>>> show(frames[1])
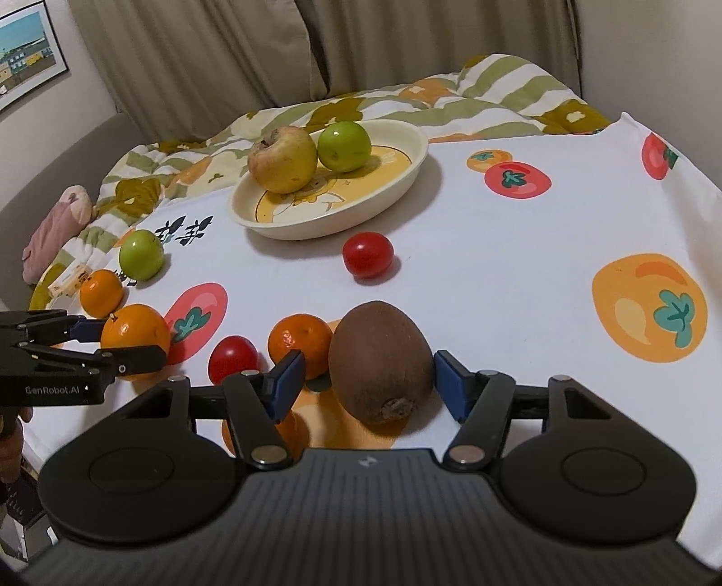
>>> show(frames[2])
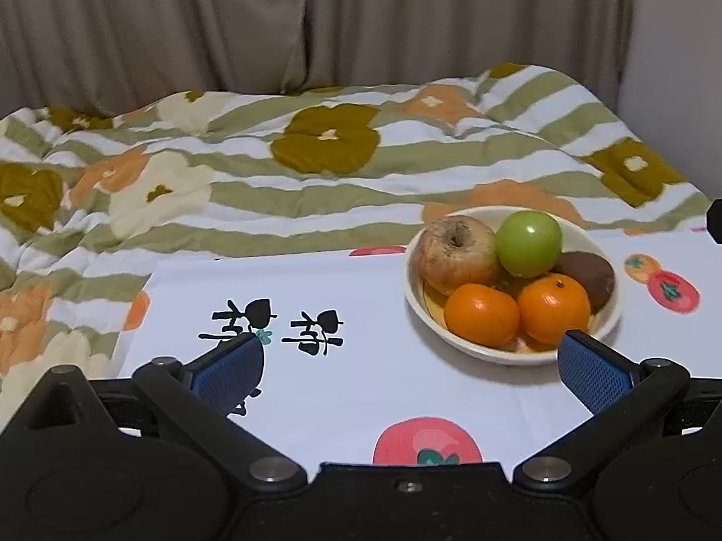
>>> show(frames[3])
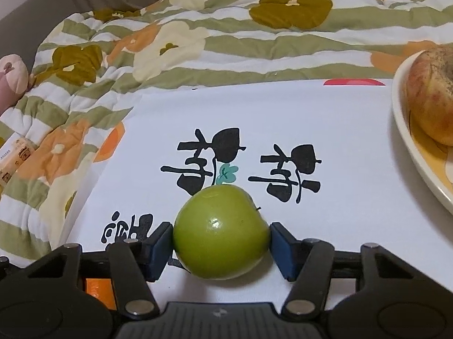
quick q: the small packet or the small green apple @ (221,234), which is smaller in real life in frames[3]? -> small green apple
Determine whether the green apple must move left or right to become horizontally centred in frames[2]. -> left
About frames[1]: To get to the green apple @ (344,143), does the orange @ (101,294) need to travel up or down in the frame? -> up
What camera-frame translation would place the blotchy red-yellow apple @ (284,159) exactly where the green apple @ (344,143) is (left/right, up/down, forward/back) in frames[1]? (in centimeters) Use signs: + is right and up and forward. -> +5.6, +1.8, +0.9
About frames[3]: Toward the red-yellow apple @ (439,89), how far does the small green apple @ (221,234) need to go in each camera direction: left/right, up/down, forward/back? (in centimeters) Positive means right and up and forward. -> +13.8, +7.9, +0.4
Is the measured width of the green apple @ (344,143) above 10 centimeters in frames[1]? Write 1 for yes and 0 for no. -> 0
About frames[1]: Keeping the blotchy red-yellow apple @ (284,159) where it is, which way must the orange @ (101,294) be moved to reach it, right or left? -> right
